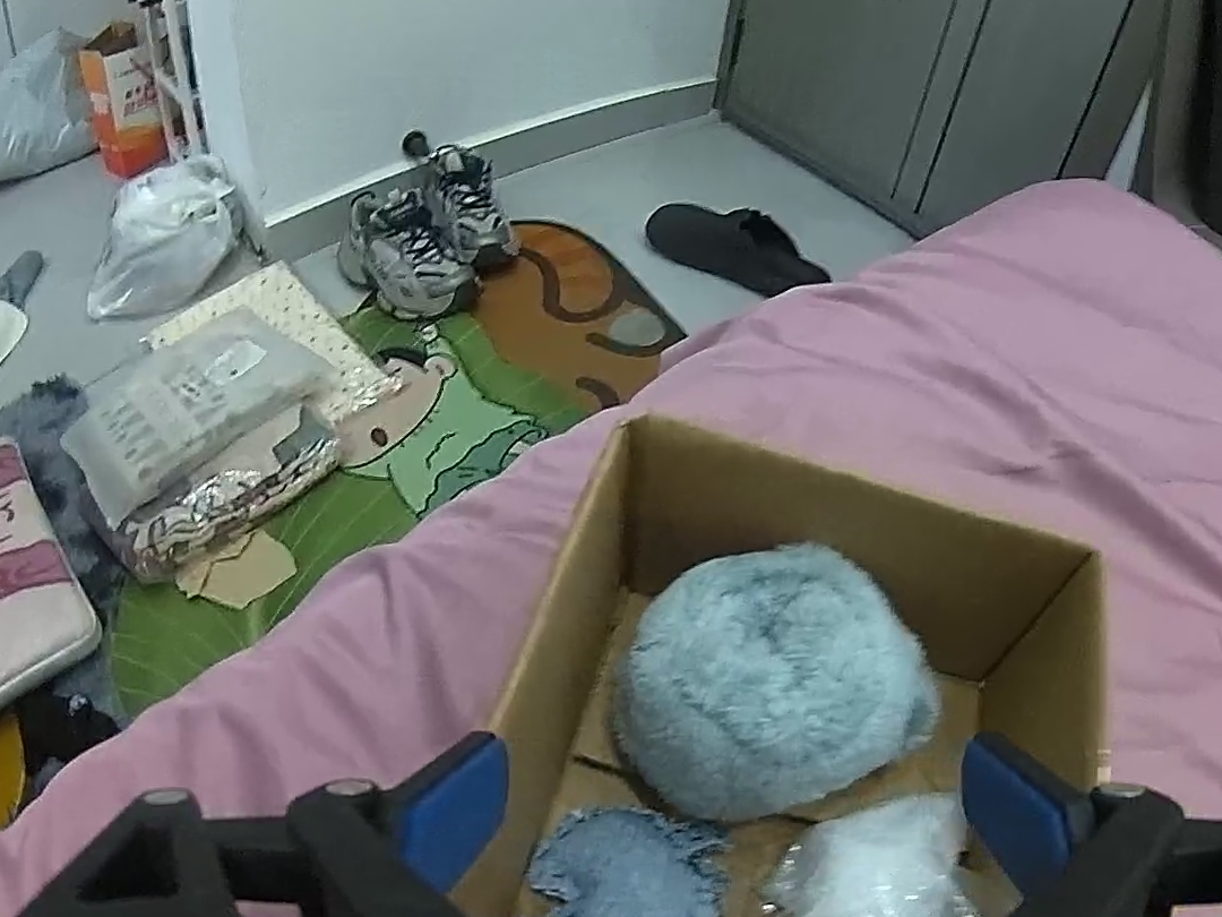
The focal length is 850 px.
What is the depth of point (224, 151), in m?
0.99
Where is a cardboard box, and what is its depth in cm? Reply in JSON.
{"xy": [1003, 603], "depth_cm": 26.7}
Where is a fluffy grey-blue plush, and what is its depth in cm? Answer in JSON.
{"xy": [769, 680], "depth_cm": 22.6}
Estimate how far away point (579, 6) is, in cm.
114.1
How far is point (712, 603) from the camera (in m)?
0.24
